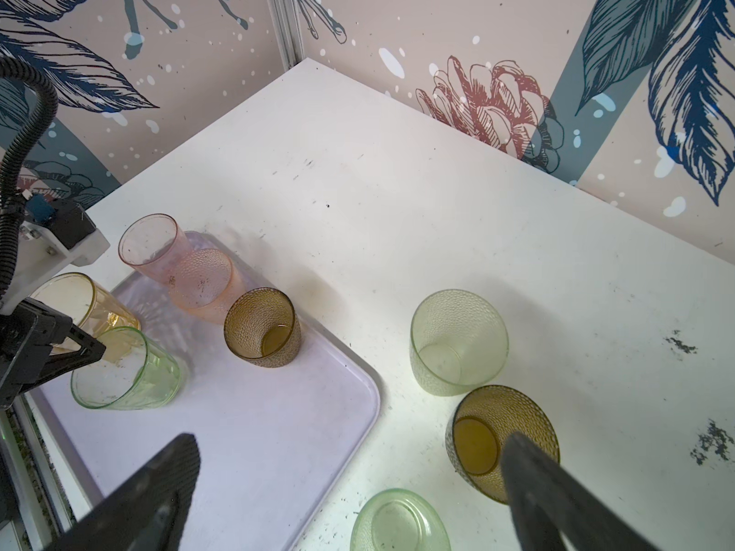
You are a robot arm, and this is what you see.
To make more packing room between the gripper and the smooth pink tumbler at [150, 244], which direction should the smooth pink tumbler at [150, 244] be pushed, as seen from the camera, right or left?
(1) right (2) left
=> (2)
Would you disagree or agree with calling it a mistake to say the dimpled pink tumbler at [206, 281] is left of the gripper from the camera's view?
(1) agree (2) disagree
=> (2)
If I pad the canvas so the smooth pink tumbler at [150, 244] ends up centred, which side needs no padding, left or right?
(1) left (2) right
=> (2)
